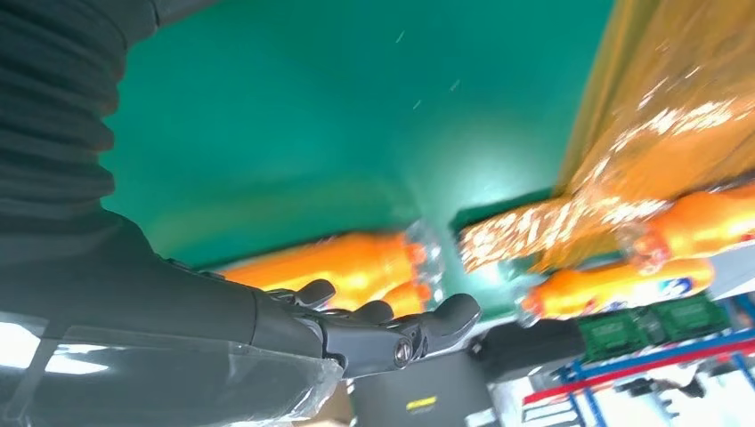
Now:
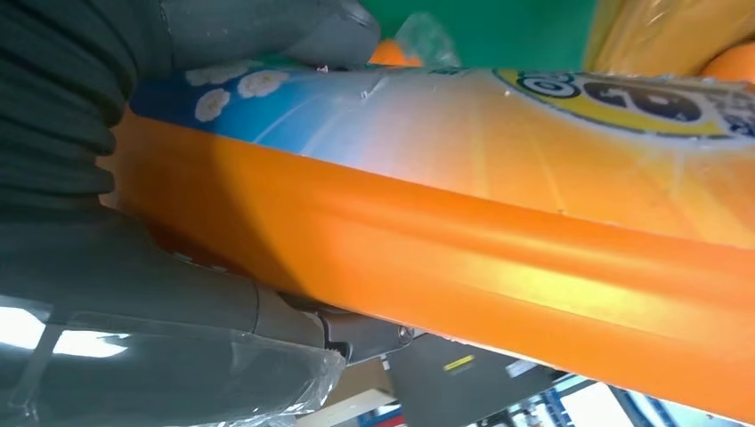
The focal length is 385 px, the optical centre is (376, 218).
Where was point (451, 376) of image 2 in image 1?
[412, 415]
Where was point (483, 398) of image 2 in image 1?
out of view
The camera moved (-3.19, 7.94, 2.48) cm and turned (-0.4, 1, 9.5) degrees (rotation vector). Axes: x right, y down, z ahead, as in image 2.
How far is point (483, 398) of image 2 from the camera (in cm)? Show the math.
In image 1: out of view, so can't triangulate
Estimated depth ≈ 88.7 cm
